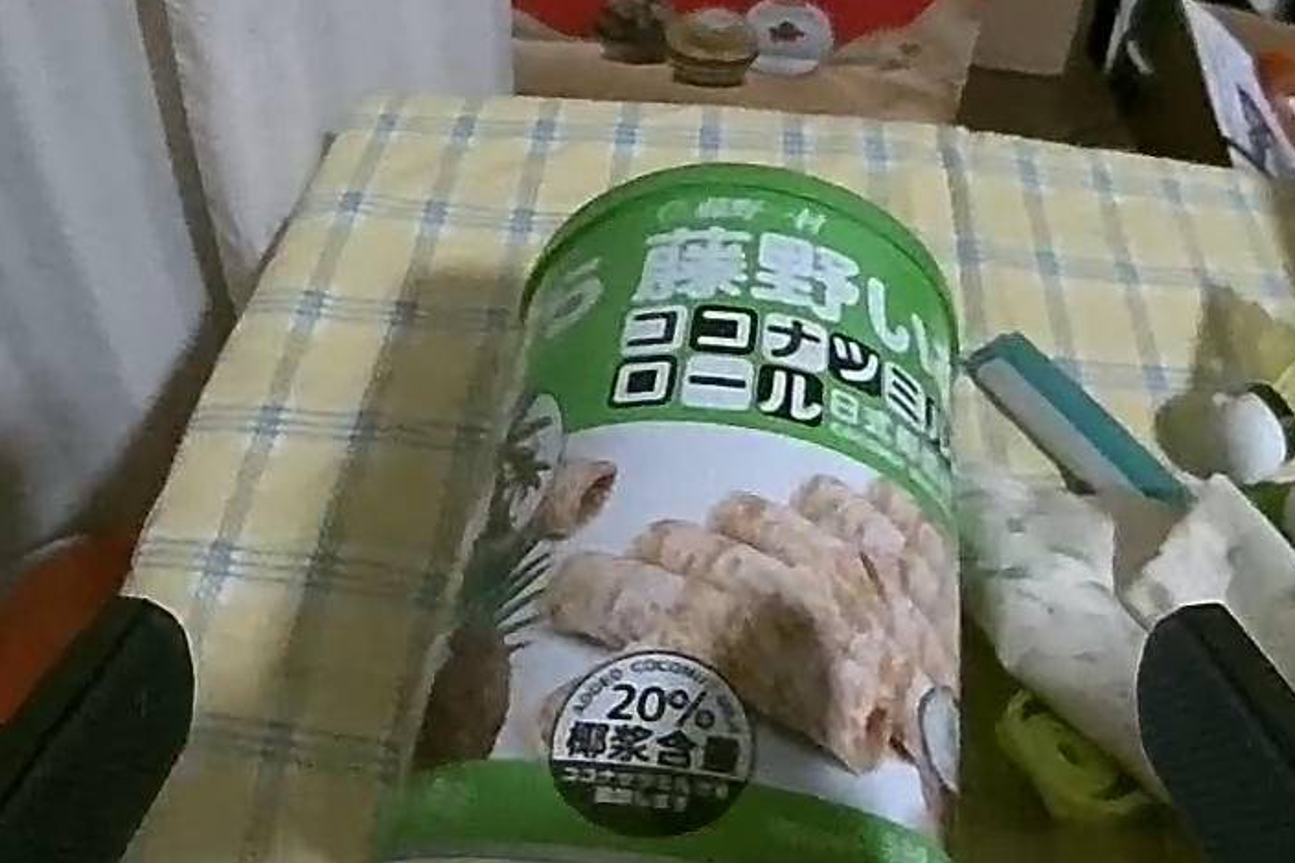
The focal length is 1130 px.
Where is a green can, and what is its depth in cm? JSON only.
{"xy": [687, 738], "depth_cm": 13.9}
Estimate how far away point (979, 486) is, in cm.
25.8
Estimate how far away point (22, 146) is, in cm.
30.1
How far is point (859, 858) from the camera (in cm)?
13.5
